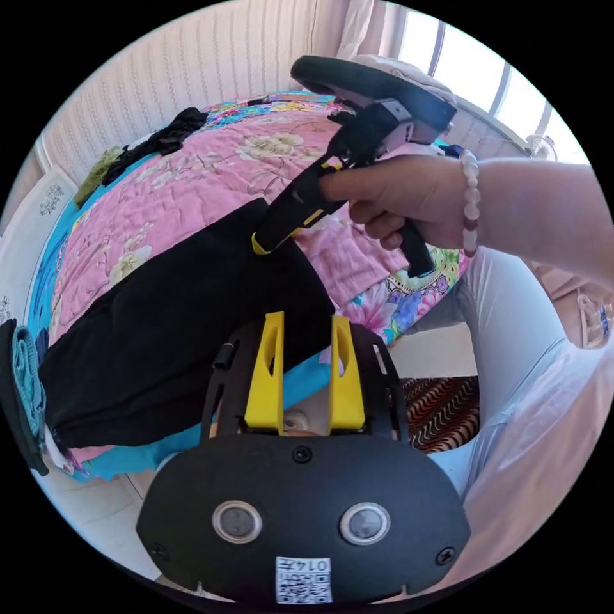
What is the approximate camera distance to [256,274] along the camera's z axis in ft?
0.677

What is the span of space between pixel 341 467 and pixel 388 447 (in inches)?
0.67

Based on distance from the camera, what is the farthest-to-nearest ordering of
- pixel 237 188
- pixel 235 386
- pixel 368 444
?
1. pixel 237 188
2. pixel 235 386
3. pixel 368 444

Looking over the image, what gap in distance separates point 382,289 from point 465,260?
308mm

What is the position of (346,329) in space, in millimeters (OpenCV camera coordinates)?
(22, 10, 106)

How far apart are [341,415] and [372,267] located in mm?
220

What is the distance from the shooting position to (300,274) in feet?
0.671

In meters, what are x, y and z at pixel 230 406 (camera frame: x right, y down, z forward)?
(-0.033, 0.038, 0.064)

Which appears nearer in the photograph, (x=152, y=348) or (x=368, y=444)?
(x=368, y=444)

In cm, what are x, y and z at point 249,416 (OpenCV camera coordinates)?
(-2.4, 4.0, 6.1)

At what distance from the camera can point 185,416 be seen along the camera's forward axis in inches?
6.57

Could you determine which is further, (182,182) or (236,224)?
(182,182)

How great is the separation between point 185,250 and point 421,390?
69.4cm

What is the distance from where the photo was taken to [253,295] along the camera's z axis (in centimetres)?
19.9

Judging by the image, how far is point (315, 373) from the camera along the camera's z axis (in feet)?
0.819

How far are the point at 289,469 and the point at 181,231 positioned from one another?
0.343 m

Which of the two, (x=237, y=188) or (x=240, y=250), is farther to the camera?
(x=237, y=188)

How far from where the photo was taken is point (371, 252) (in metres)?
0.244

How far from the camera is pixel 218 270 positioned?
207mm

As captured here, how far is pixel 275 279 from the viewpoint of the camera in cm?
20.4

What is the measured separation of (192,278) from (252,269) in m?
0.082

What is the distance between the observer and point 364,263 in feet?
0.785

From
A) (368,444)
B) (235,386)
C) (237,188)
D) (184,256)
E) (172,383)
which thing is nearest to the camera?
(368,444)
